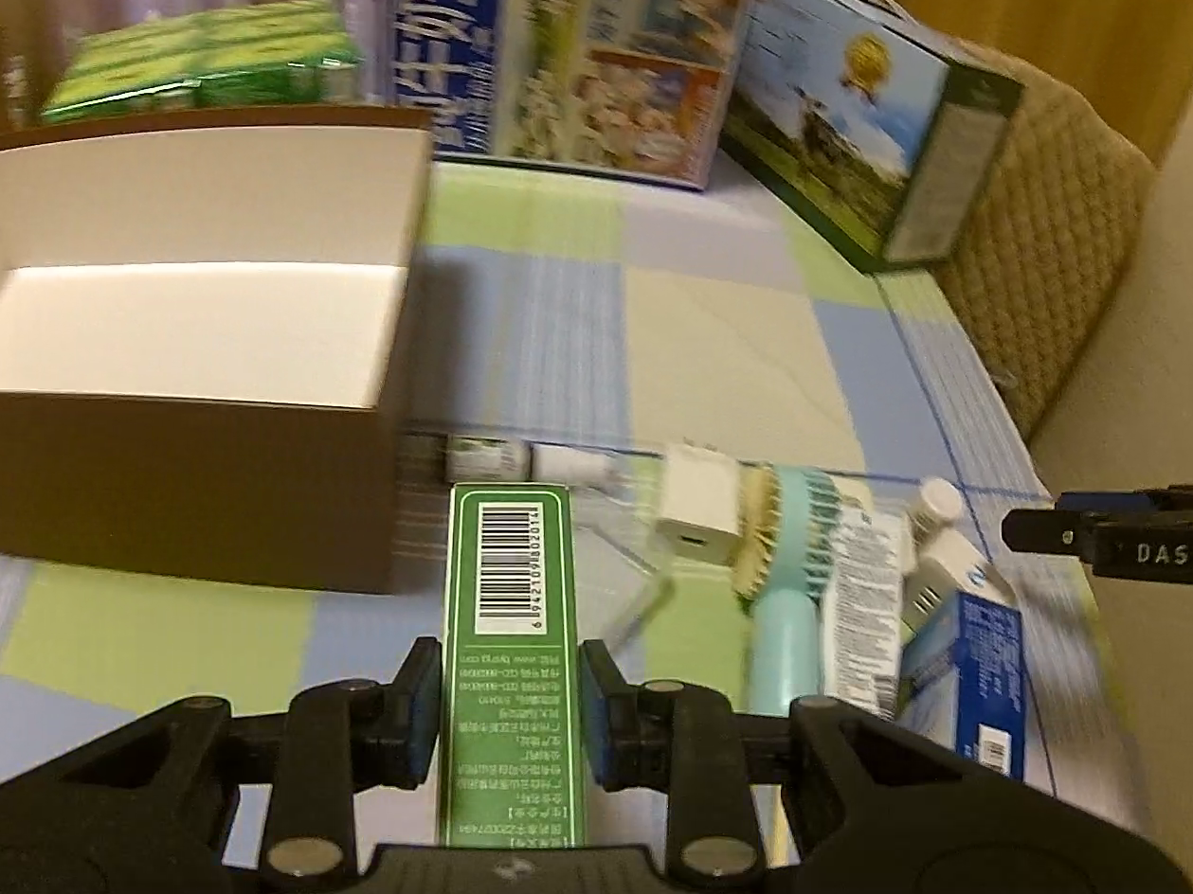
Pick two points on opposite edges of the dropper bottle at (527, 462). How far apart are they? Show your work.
True size ≈ 8.7 cm
Opposite edges: (446, 458), (619, 467)
Apparent size = sqrt((619 - 446)^2 + (467 - 458)^2) = 173 px
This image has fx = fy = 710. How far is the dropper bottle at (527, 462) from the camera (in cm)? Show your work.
Depth = focal length * true size / apparent size = 710 * 8.7 / 173 = 35.7 cm
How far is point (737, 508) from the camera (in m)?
0.332
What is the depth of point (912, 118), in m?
0.415
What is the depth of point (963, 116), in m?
0.406
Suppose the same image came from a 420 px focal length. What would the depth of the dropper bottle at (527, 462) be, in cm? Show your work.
Depth = focal length * true size / apparent size = 420 * 8.7 / 173 = 21.1 cm
